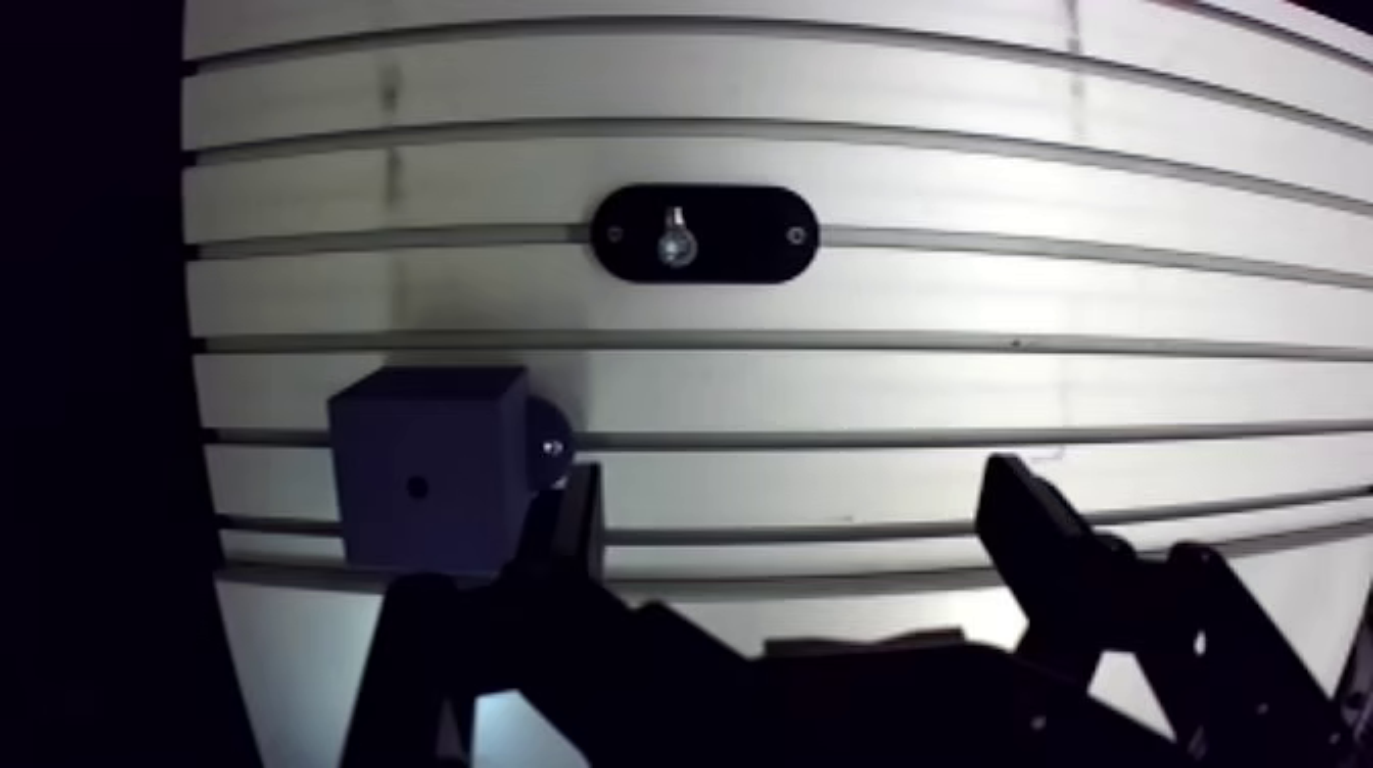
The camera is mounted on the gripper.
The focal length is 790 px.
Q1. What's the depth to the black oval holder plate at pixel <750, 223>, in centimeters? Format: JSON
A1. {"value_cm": 35.1}

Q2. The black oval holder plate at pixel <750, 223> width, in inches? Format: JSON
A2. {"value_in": 1.7}

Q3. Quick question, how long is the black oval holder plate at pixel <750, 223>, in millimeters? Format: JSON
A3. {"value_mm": 104}

